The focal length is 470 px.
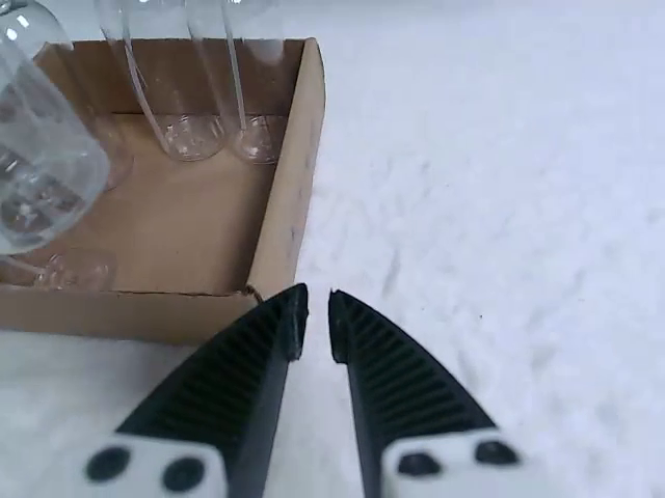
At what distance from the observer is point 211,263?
0.249 meters

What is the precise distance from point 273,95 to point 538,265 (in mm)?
177

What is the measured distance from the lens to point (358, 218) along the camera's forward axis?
0.258 m

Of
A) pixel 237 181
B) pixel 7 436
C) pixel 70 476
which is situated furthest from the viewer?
pixel 237 181

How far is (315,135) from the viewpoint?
27.0 centimetres

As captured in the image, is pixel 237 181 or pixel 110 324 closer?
pixel 110 324

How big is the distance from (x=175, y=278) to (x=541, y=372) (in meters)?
0.181

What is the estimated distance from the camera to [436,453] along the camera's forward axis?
0.254ft

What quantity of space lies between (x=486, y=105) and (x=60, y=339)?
0.282 metres

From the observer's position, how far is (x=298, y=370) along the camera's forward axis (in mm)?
208

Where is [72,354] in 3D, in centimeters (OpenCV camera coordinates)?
(-12.7, 5.0, 22.2)

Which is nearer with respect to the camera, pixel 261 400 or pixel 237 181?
pixel 261 400

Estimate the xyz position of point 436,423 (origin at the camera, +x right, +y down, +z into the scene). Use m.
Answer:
(0.018, 0.033, 0.088)

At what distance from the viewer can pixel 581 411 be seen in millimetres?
189

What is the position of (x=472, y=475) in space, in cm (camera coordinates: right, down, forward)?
(2.0, 3.5, 7.2)

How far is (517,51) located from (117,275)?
1.014ft

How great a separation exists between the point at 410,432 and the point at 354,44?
337mm

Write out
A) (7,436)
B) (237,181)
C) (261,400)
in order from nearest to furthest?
(261,400) → (7,436) → (237,181)

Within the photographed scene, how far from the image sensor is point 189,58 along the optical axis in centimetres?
26.0

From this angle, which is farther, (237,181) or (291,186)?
(237,181)

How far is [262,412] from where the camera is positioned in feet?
0.332

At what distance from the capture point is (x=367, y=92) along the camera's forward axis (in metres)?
0.326

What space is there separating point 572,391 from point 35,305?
8.85 inches
